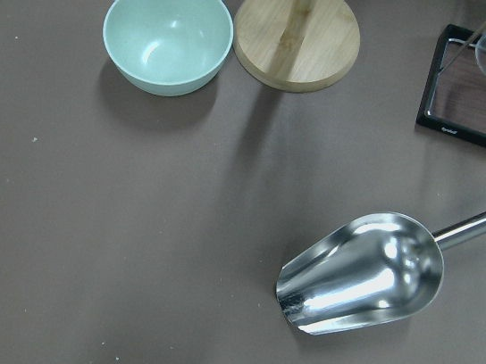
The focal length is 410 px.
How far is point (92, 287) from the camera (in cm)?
40.3
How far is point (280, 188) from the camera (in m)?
0.44
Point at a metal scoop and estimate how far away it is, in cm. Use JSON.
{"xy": [373, 272], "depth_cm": 38.4}
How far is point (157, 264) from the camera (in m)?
0.41
